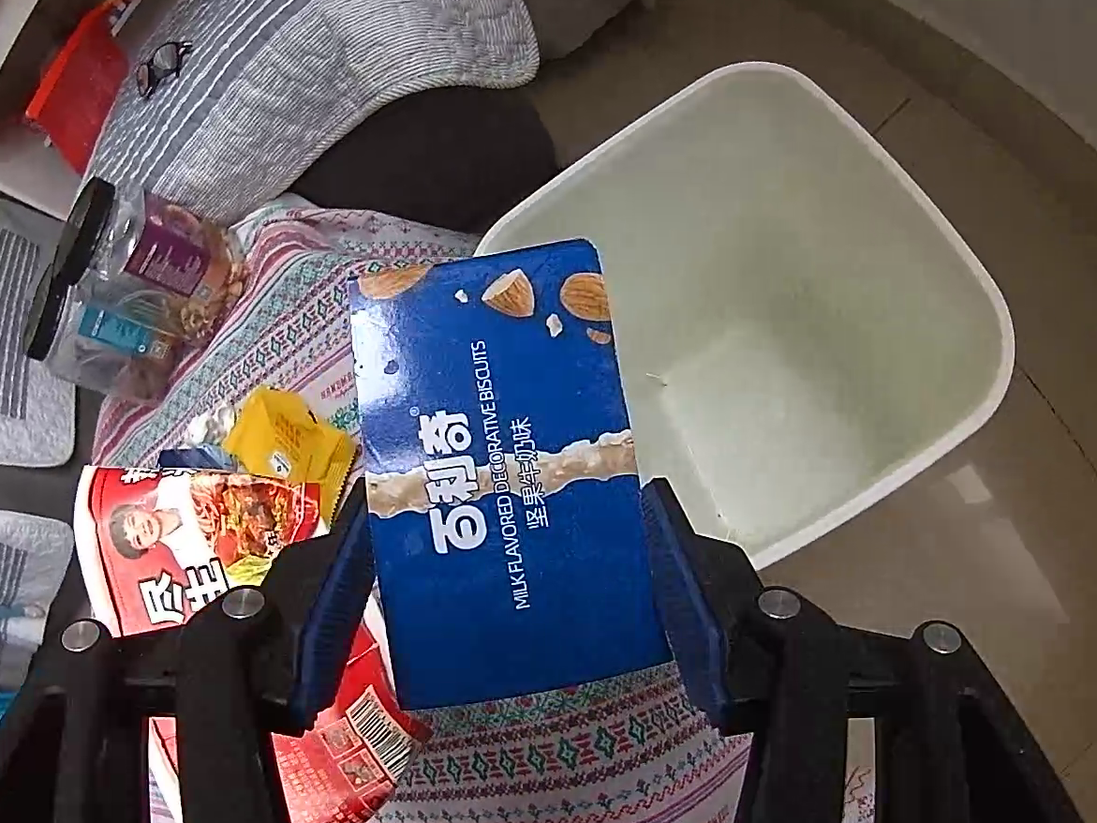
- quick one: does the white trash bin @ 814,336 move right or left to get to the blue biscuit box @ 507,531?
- left
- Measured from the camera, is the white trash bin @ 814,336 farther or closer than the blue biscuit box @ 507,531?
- farther
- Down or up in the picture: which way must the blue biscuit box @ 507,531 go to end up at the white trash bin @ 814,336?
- up
